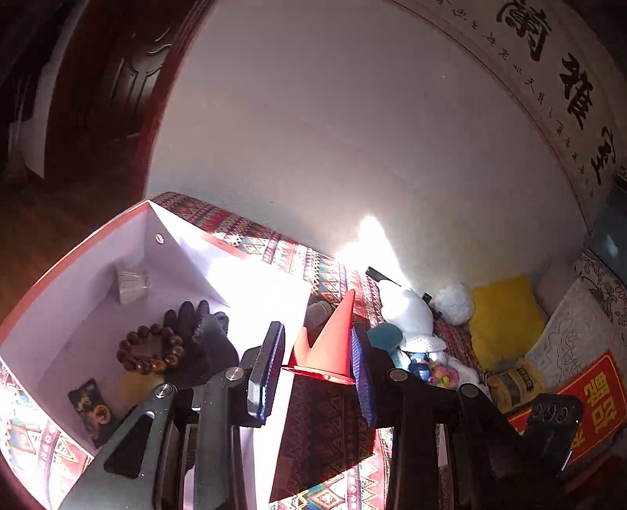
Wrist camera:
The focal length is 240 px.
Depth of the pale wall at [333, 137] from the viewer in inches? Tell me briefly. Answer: Estimated at 23.5in.
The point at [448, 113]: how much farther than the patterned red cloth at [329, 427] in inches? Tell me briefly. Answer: Depth difference is 7.8in.
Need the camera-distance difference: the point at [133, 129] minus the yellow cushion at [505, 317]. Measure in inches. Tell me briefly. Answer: I'd say 18.9in.
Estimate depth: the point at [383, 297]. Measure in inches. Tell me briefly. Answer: The depth is 25.3in.
